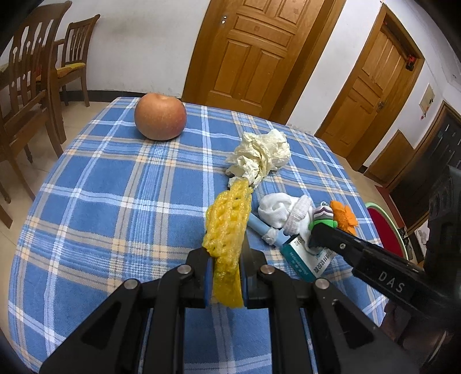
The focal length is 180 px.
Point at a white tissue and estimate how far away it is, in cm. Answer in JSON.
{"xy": [258, 155], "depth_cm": 19.0}
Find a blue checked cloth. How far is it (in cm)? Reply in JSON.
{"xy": [119, 209], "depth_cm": 14.9}
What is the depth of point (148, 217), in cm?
15.6
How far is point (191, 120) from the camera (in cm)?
29.6
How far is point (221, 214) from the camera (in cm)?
10.8
